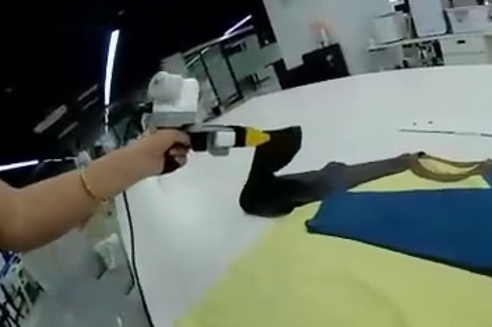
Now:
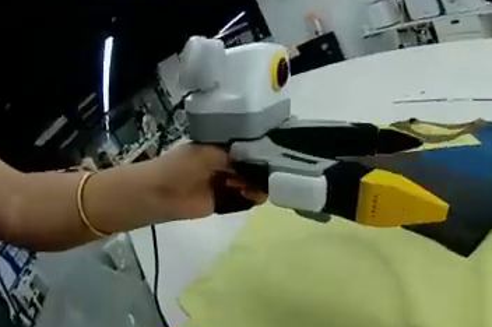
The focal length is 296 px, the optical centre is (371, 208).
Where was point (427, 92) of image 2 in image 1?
[434, 123]
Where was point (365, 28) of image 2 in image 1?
[371, 42]
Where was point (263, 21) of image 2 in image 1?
[269, 27]
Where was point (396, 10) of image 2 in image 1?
[403, 26]
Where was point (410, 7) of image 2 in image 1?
[417, 24]
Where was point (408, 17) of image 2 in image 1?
[415, 33]
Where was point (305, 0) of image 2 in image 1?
[313, 9]
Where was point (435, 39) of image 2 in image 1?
[439, 58]
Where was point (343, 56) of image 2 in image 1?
[346, 70]
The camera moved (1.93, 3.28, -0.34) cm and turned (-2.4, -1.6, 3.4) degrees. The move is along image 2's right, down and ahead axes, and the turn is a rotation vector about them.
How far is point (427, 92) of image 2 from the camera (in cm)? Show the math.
In image 1: (434, 123)
Lens distortion: too large to triangulate
Estimated depth ≈ 57.9 cm
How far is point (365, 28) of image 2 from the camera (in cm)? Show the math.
In image 1: (371, 42)
Lens distortion: too large to triangulate
Estimated depth ≈ 245.5 cm
